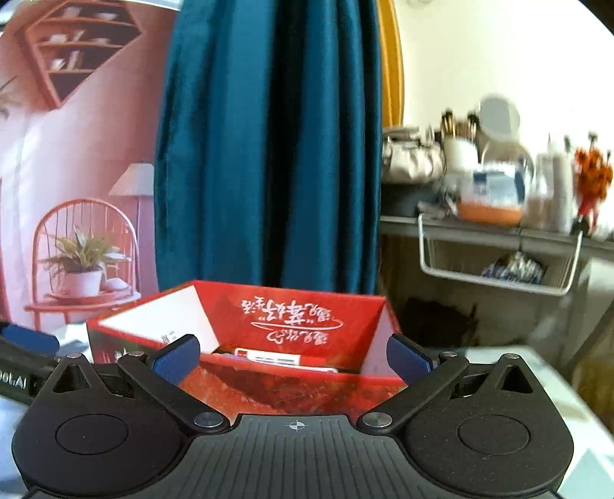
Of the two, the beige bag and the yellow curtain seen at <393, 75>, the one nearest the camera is the beige bag.
